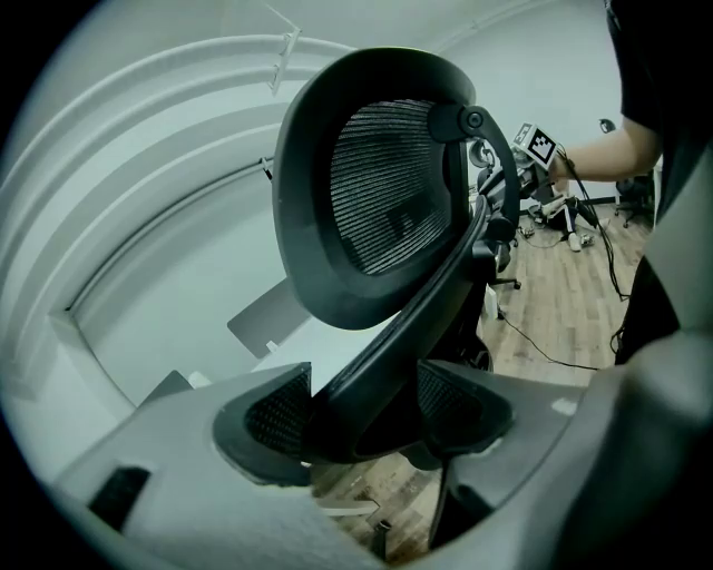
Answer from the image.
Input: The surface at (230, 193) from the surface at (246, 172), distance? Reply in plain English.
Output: Around 18.3 cm, point to point.
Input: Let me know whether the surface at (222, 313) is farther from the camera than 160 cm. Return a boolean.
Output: False
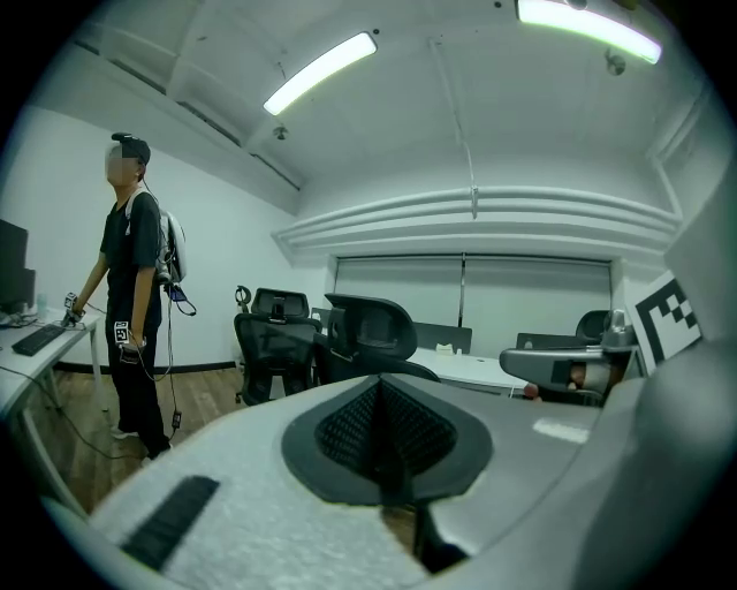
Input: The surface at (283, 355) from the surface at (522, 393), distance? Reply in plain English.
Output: Around 144.0 cm, point to point.
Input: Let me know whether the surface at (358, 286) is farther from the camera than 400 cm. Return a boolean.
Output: False
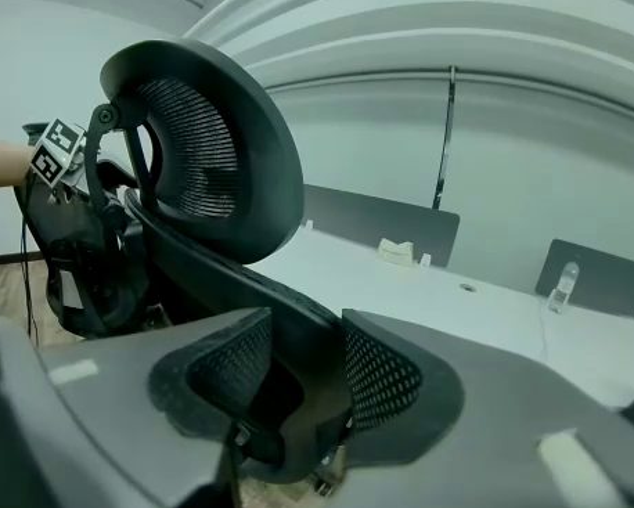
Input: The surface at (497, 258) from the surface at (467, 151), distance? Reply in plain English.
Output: Around 58.4 cm, point to point.
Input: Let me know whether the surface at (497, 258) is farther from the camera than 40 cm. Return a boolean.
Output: True
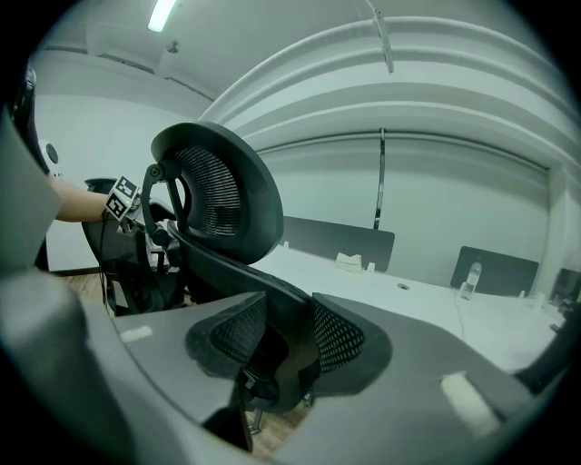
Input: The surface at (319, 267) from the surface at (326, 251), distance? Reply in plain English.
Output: Around 15.8 cm, point to point.
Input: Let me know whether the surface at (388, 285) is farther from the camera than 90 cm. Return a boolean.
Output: False
